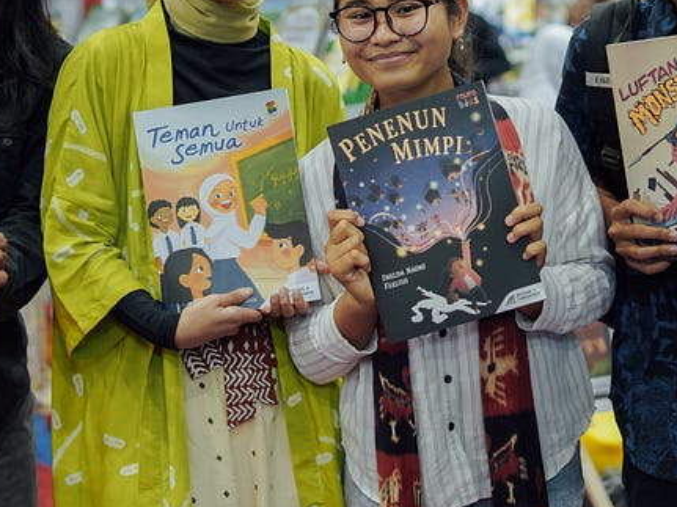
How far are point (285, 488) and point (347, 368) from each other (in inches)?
9.8

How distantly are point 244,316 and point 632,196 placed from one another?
0.58 meters

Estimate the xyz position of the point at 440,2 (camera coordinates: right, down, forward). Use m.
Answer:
(0.14, -0.35, 1.91)

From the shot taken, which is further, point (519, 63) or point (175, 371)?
point (519, 63)

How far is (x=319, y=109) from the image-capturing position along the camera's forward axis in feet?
7.09

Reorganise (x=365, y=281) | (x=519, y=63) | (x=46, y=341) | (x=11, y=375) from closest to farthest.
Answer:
(x=365, y=281) → (x=11, y=375) → (x=46, y=341) → (x=519, y=63)

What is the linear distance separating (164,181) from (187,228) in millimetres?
77

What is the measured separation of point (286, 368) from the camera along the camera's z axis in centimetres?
209

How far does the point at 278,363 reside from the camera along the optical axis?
6.85ft

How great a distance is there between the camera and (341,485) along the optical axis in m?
2.12

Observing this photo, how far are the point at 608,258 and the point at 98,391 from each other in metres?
0.79

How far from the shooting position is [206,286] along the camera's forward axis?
79.5 inches

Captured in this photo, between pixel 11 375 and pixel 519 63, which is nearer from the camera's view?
pixel 11 375

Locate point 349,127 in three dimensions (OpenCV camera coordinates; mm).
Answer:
(15, -168, 1829)

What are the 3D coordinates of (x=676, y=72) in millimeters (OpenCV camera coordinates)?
(470, -251, 1863)

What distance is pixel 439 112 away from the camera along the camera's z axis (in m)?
1.83

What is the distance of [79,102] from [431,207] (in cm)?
57

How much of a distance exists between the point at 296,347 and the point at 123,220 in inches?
13.2

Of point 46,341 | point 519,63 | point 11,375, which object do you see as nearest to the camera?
point 11,375

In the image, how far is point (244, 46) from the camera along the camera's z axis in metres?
2.15

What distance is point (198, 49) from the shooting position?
2113 mm

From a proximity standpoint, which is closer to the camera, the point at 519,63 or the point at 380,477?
the point at 380,477

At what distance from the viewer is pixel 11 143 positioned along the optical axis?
2278mm
